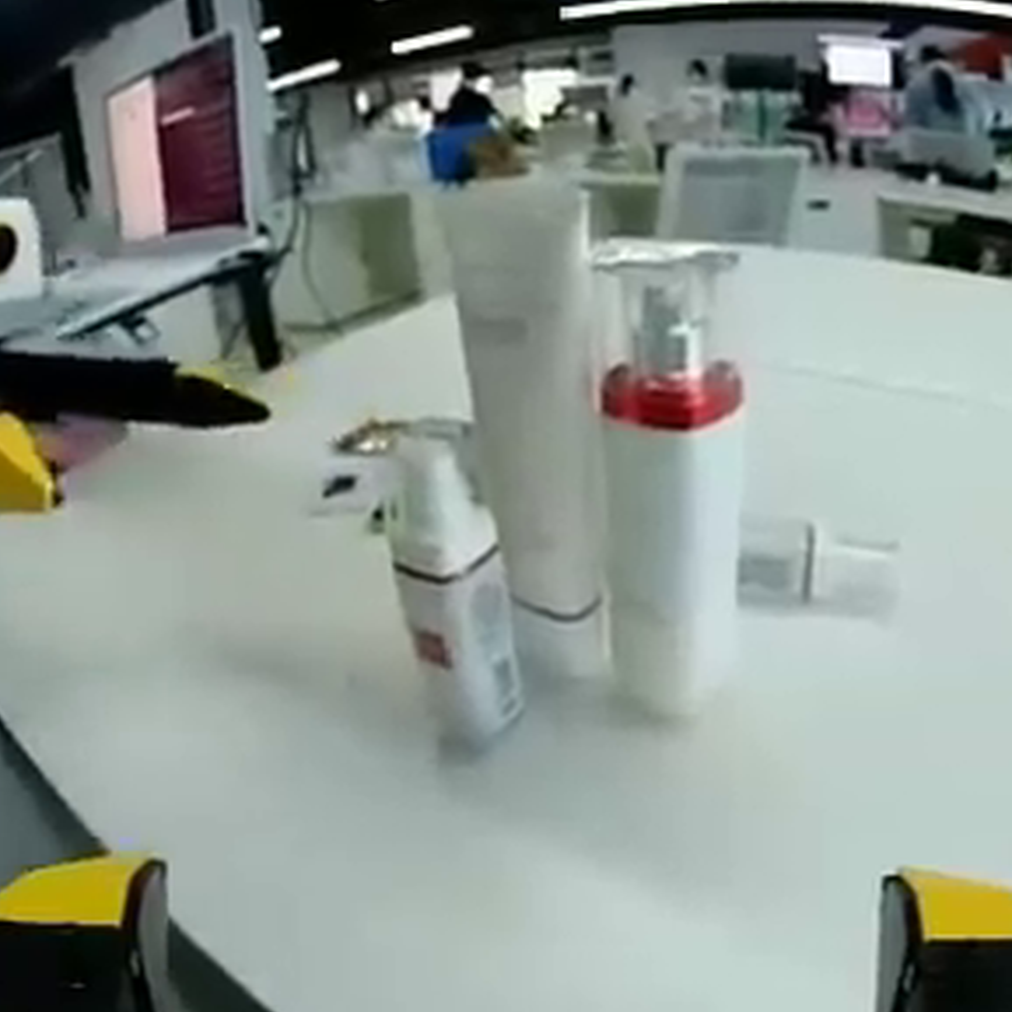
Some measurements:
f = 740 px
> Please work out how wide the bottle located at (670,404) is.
Approx. 4.3 cm
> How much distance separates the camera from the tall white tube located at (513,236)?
Approx. 21.9 cm
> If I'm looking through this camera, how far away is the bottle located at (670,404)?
Approx. 20.8 cm
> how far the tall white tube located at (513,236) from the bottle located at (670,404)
Approx. 7.3 cm
